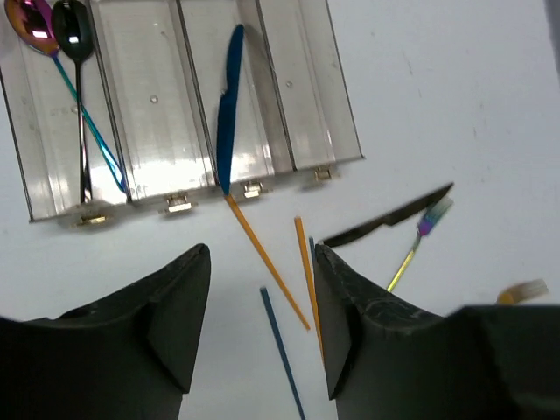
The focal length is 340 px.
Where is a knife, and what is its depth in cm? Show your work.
Position in the image: (228, 101)
Endpoints: (220, 186), (235, 27)
Apparent size = sqrt((235 - 220)^2 + (186 - 27)^2) = 160 px
True size: about 18.8 cm
Distance from the camera = focal length * true size / apparent size = 340 * 18.8 / 160 = 40.0 cm
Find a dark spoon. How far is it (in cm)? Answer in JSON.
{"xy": [71, 24], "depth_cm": 32.8}
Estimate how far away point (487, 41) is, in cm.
50.0
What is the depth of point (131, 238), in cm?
35.9
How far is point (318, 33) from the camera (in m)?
0.427
